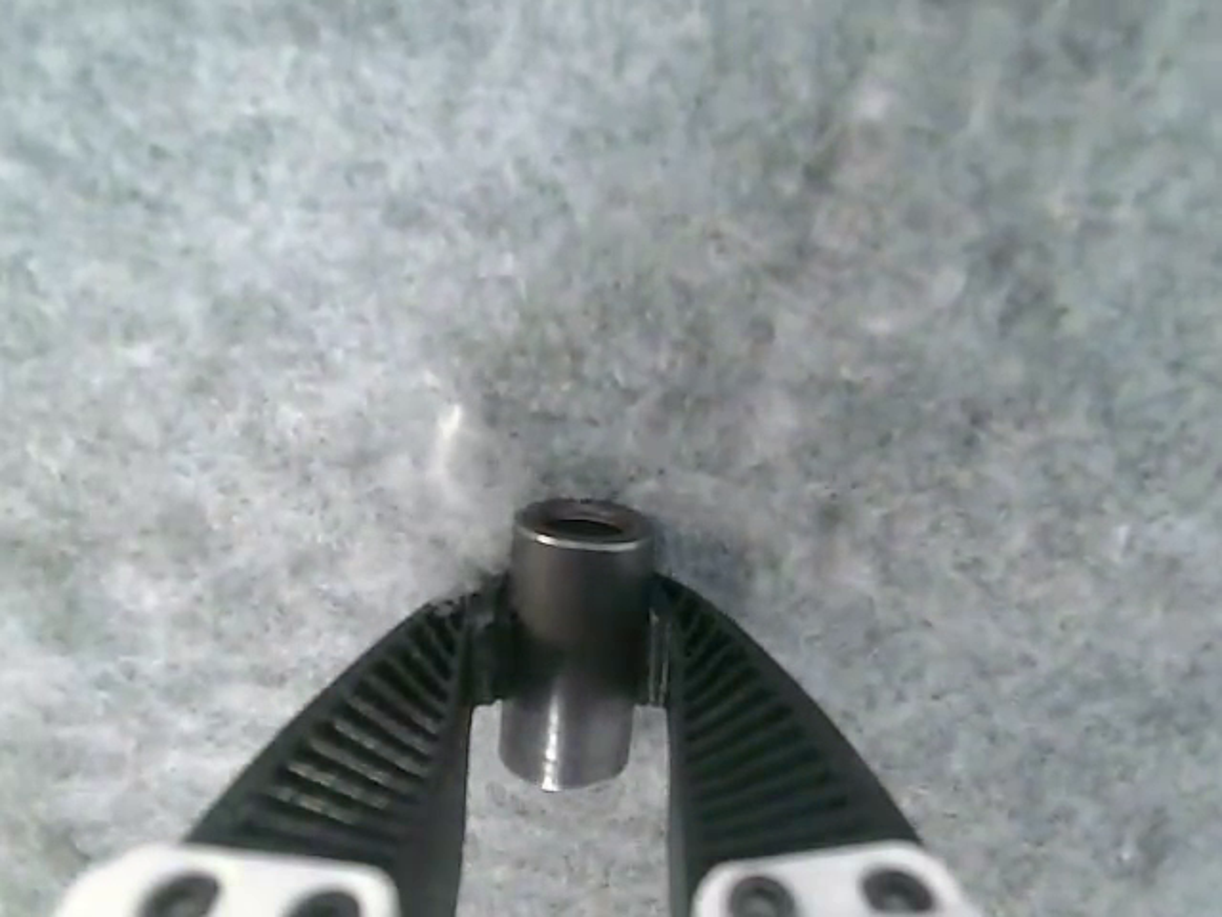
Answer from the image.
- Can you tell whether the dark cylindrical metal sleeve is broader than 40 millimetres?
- No.
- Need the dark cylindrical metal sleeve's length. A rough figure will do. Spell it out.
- Thirty-seven millimetres.
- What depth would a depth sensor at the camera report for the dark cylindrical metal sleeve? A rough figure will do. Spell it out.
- One hundred four millimetres.
